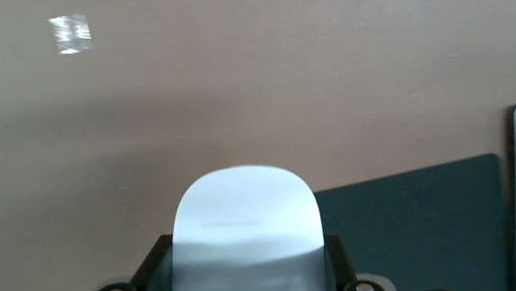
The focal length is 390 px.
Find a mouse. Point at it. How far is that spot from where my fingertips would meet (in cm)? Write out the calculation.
Where the fingertips would meet: at (251, 252), depth ≈ 16.4 cm
Mouse: at (243, 241), depth ≈ 14.0 cm
Forward = object depth - fingertip depth = 14.0 - 16.4 = -2.4 cm
Right of the fingertips ≈ -0.1 cm
Down from the fingertips ≈ -1.3 cm
Total distance = sqrt(forward^2 + right^2 + down^2) = sqrt((-2.4)^2 + (-0.1)^2 + (-1.3)^2) = 2.7 cm
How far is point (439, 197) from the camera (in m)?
0.367
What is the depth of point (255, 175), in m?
0.151
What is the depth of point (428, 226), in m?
0.369
